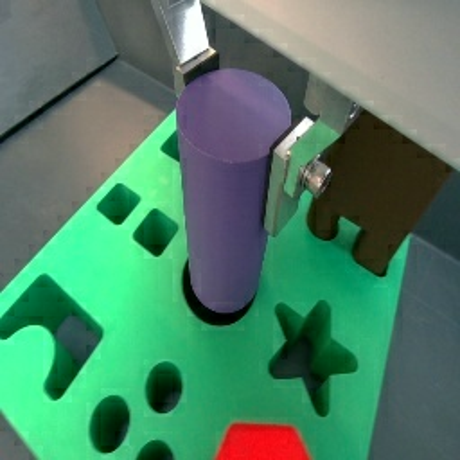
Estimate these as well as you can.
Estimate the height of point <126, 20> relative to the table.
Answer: 1.6 in
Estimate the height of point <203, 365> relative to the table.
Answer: 2.0 in
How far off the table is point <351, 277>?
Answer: 1.9 in
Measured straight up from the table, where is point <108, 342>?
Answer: 2.0 in
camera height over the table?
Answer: 8.7 in
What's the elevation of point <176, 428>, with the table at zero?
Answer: 2.0 in
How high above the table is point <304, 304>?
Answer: 1.9 in
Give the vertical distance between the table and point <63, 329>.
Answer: 0.0 in
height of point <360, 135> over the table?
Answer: 4.8 in
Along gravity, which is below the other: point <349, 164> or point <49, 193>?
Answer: Point <49, 193>
